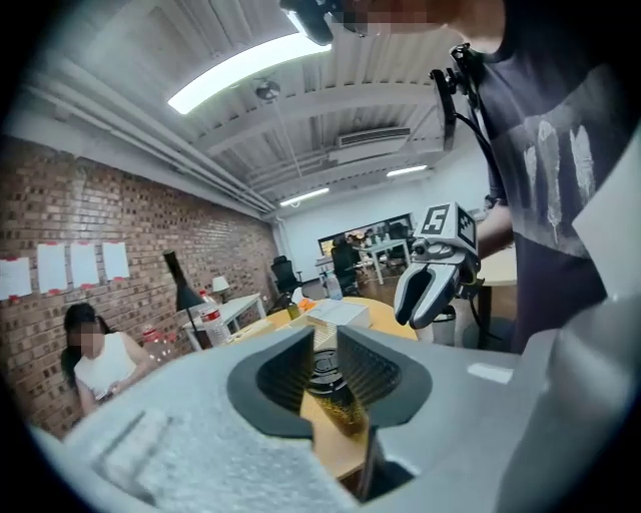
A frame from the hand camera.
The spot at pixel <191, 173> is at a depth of 1.523 m.
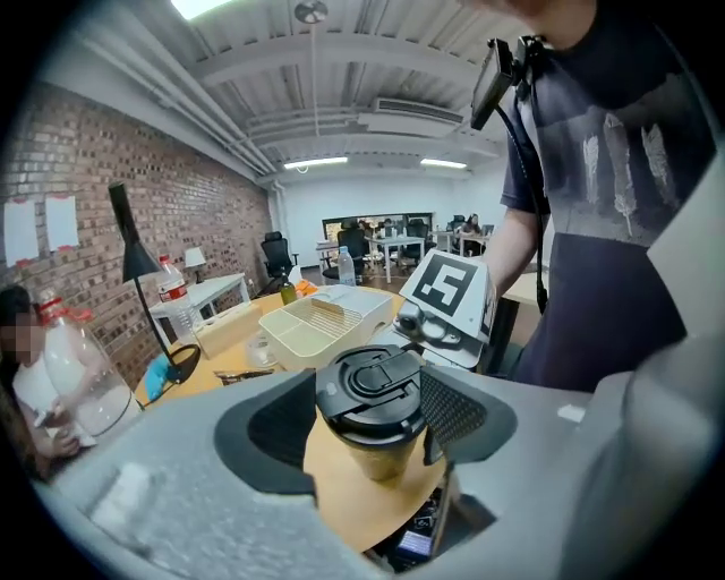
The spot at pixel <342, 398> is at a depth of 0.099 m.
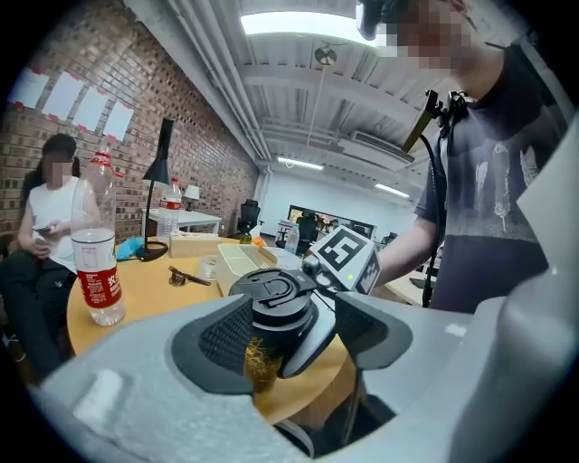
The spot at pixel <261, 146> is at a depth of 3.275 m.
